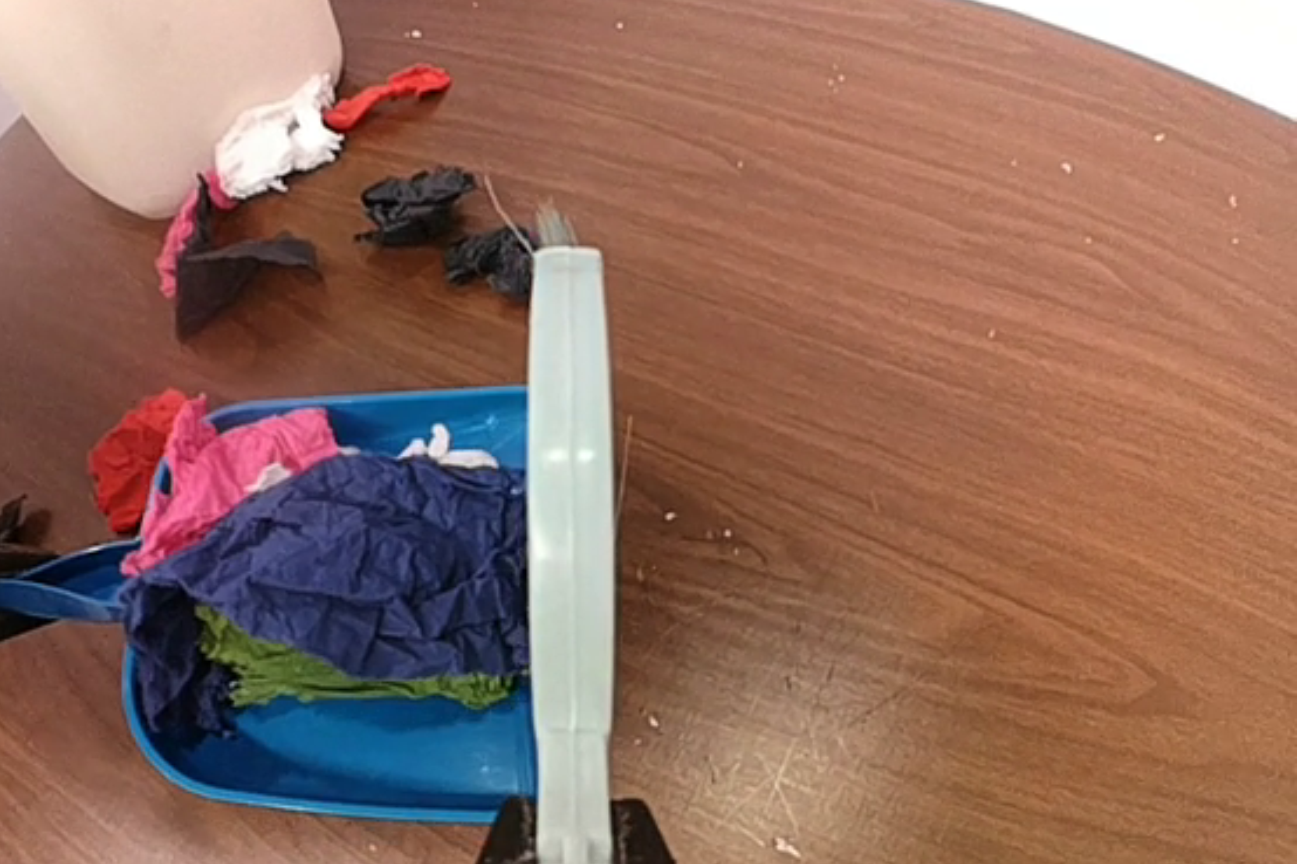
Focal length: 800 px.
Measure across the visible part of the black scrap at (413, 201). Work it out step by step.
Real span ≈ 3.3 cm
Endpoints: (409, 178), (422, 245)
Span in the image = √((422 − 409)² + (245 − 178)²) = 68 px
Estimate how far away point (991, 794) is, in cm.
21.6
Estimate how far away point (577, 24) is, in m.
0.469
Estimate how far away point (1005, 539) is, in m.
0.260
